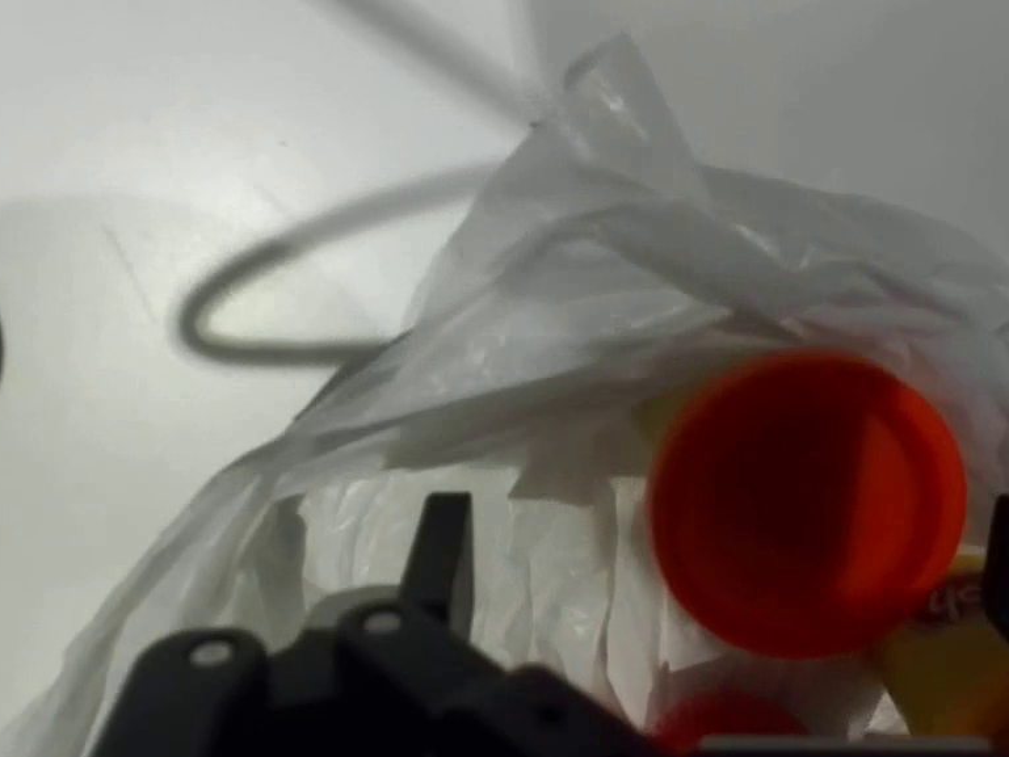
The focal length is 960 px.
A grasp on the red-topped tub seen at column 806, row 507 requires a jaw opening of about 5.2 centimeters.
